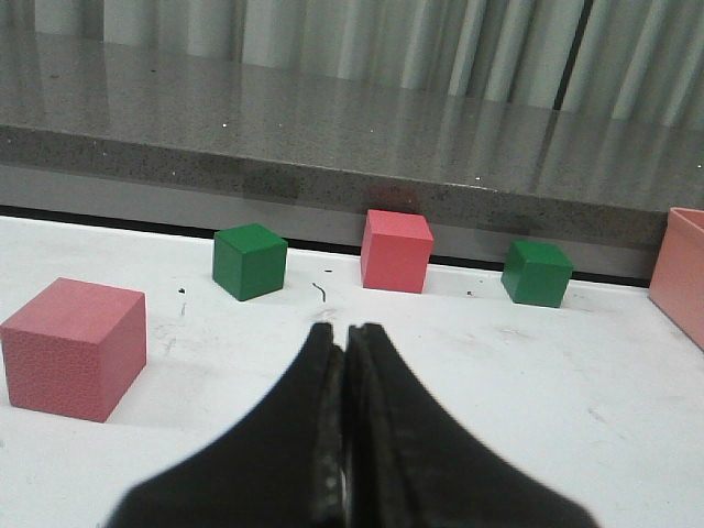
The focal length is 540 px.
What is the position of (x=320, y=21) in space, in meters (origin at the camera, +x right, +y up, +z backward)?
(-0.066, 0.453, -1.125)

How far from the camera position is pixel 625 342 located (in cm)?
50.9

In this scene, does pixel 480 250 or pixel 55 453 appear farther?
pixel 480 250

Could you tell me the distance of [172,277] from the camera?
1.624 feet

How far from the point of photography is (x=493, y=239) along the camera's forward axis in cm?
59.3

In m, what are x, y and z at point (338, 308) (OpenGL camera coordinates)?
(-0.013, -0.062, -0.488)

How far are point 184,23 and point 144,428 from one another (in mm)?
968

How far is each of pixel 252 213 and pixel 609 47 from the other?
93.8 centimetres

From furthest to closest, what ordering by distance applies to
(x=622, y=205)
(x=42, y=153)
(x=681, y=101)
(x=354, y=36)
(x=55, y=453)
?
(x=681, y=101) → (x=354, y=36) → (x=622, y=205) → (x=42, y=153) → (x=55, y=453)

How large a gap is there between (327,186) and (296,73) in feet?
2.02

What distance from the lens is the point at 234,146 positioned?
1.867 ft

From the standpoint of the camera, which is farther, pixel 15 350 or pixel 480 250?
pixel 480 250

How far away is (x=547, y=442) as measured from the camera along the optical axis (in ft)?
1.22

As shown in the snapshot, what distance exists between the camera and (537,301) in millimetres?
545

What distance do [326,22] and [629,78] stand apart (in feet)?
2.13

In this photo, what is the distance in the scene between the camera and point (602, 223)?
1.917 ft

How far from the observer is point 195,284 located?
491mm

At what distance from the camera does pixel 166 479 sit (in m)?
0.06

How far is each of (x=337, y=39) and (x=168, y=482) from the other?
1135mm

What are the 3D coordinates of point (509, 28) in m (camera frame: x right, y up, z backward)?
(0.319, 0.429, -1.102)

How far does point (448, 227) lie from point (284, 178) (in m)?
0.18

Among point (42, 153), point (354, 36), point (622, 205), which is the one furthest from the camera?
point (354, 36)

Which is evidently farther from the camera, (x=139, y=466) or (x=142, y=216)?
(x=142, y=216)
